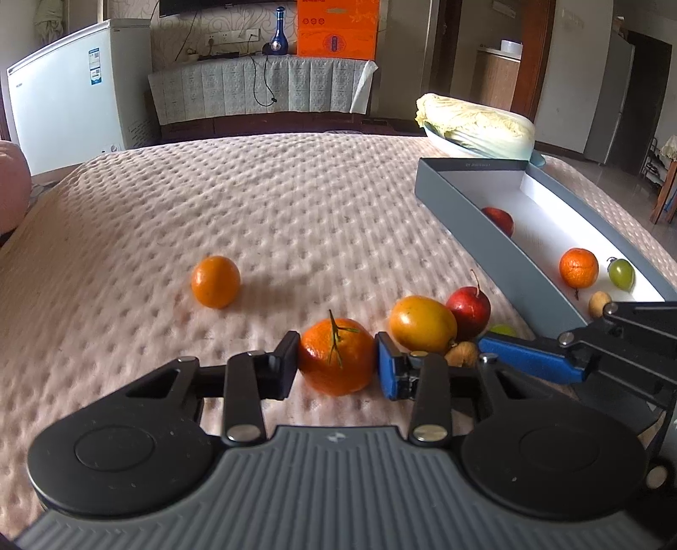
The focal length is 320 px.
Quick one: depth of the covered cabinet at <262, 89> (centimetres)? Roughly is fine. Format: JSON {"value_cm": 145}
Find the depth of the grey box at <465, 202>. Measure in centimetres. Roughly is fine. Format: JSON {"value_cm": 24}
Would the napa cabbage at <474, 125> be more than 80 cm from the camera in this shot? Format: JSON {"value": false}
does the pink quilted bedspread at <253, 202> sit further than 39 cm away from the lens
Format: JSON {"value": false}
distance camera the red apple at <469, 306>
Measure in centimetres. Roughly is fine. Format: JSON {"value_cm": 17}
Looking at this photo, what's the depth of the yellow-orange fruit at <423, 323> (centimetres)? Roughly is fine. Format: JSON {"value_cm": 16}
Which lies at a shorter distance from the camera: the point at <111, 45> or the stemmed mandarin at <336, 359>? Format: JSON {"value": "stemmed mandarin at <336, 359>"}
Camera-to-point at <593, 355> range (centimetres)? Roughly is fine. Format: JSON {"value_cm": 9}
